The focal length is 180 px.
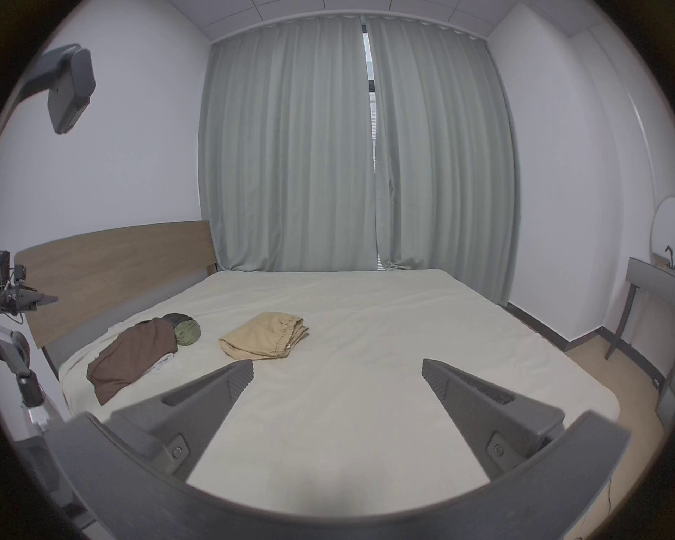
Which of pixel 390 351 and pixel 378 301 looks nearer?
pixel 390 351

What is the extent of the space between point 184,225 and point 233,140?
811 millimetres

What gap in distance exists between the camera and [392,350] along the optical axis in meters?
0.530

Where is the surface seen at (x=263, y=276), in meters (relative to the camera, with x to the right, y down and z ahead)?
(-0.570, 0.048, 1.355)

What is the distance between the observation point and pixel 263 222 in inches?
54.78

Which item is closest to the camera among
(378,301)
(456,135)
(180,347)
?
(180,347)

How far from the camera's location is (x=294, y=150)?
1.235m

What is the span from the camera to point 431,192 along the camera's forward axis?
1.247 m

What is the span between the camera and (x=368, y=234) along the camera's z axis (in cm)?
139.3

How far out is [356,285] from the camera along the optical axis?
1.120 meters

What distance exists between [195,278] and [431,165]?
6.662ft

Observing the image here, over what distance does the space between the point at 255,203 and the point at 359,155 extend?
0.904 metres

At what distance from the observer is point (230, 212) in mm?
1389

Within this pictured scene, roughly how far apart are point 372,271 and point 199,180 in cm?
169.4

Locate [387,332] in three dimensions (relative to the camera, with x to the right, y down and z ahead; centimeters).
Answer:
(18.3, 22.6, 63.3)

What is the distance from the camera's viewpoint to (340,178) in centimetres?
127.7

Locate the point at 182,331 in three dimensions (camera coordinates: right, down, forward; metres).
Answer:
(-0.600, 0.236, 0.555)

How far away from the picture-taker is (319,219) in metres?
1.382

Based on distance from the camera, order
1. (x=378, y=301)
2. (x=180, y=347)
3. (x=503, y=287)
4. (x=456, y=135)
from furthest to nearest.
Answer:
(x=503, y=287) > (x=456, y=135) > (x=378, y=301) > (x=180, y=347)

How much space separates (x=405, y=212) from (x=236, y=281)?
136.1cm

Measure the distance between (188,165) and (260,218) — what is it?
2.647ft

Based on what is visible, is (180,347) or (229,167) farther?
(229,167)

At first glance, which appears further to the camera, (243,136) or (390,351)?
(243,136)
